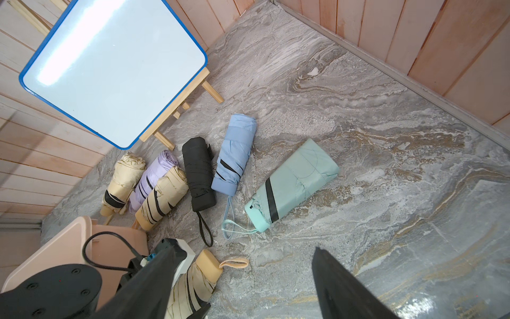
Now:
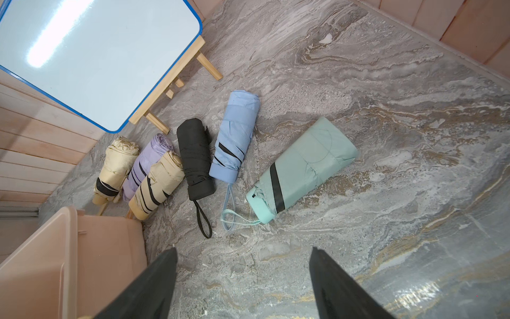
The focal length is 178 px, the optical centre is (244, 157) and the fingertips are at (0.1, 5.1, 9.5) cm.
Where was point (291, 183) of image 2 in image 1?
[284, 196]
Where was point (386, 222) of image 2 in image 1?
[365, 230]
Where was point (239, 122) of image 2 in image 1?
[238, 141]
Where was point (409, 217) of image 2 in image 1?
[383, 225]
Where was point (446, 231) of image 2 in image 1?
[413, 237]
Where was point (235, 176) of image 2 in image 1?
[235, 189]
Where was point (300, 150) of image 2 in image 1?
[291, 167]
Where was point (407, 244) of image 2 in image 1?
[382, 249]
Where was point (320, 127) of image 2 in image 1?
[308, 147]
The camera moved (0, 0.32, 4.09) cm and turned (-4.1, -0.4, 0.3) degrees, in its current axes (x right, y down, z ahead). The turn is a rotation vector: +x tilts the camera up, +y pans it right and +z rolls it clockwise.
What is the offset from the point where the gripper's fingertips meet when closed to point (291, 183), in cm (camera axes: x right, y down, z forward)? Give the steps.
Same point in image 1: (284, 196)
Lens distortion: small
Corrected for the turn = (284, 196) rotated by (4.1, 0.4, -0.3) degrees = (285, 183)
Parallax in x = 285 - 291 = -6 px, too small to triangulate
Depth: about 25.0 cm
Right of the camera: about 6.6 cm
Down from the camera: about 3.4 cm
From the fingertips = (right, down, depth) - fingertips = (6.6, 3.4, 25.0) - (0.1, 5.1, 9.5) = (6.5, -1.7, 15.5) cm
Between the fingers? no
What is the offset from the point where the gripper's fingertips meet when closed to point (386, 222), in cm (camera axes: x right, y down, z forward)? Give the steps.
Same point in image 1: (365, 230)
Lens distortion: small
Corrected for the turn = (365, 230) rotated by (4.1, 0.4, -0.3) degrees = (364, 215)
Parallax in x = 364 - 386 = -22 px
Pixels from centre = 364 - 244 = 120 px
Depth = (focal length * move right - pixels from centre * move ahead) / parallax = (178 * 0 - 120 * 4.09) / (-22) = (0 - 490.8) / (-22) = -490.8 / (-22) = 22.3 cm
Right of the camera: about 17.9 cm
Down from the camera: about 7.6 cm
From the fingertips = (right, down, depth) - fingertips = (17.9, 7.6, 22.3) - (0.1, 5.1, 9.5) = (17.8, 2.5, 12.8) cm
Between the fingers? no
